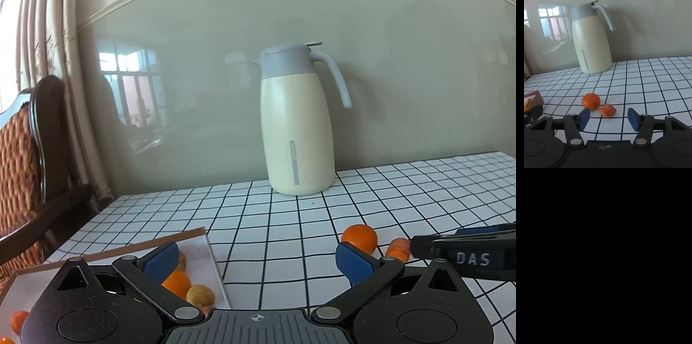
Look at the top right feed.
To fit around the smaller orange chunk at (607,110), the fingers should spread 29 millimetres.
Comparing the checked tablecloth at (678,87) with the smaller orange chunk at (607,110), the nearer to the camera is the smaller orange chunk.
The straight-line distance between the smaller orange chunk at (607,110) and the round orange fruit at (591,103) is 44 millimetres.
